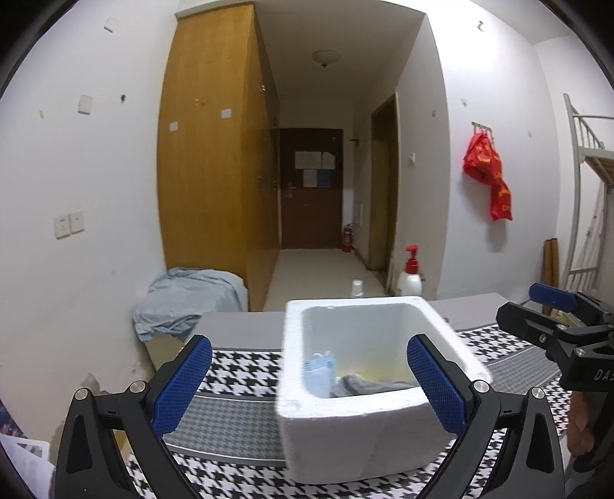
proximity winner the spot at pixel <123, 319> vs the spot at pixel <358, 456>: spot at pixel <358, 456>
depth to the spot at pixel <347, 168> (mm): 3644
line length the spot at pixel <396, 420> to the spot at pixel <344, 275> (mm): 2813
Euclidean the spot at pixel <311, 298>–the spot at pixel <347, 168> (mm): 2417
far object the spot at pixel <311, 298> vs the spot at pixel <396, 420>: spot at pixel <311, 298>
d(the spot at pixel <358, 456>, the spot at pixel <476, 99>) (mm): 1945
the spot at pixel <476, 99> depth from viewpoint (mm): 1009
